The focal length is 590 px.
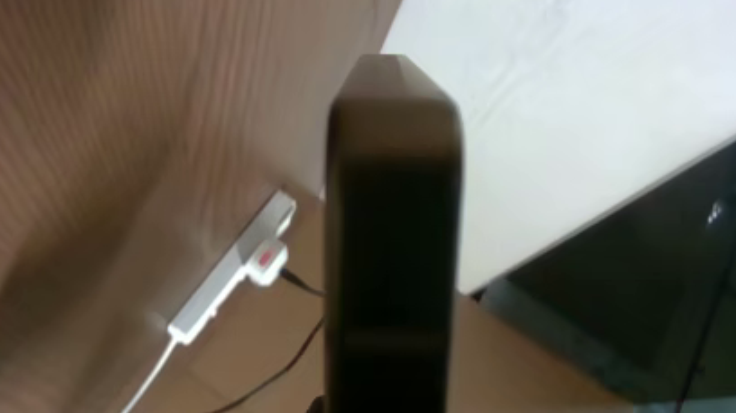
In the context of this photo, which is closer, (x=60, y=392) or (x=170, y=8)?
(x=170, y=8)

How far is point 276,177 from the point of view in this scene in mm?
669

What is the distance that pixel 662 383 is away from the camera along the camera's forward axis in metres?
1.14

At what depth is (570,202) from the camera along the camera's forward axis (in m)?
0.78

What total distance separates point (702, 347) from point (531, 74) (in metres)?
0.62

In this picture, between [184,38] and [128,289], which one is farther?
[128,289]

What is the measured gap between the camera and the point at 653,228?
779 mm

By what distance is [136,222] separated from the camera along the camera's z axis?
1.146ft

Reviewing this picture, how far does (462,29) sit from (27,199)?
1.696 ft

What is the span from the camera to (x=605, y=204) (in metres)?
0.74

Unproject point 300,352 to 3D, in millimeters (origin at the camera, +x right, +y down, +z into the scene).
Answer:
(-123, 267, 1068)

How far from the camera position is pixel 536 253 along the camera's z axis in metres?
0.93

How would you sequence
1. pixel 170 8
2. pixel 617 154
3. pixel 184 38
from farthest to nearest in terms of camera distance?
pixel 617 154 → pixel 184 38 → pixel 170 8

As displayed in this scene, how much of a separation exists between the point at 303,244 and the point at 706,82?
786 millimetres

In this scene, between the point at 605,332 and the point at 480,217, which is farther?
the point at 605,332

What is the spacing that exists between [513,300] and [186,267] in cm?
82.0

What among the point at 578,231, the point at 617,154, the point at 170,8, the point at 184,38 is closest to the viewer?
the point at 170,8

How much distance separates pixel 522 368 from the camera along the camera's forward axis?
114.6 cm

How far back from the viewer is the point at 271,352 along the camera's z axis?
3.493 ft

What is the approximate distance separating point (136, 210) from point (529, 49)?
1.456 feet

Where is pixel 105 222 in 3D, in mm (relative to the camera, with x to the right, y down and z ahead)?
(-137, 9, 308)

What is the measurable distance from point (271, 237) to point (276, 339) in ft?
1.47

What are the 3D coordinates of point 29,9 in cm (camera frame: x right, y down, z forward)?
(-9.6, -5.6, 16.7)
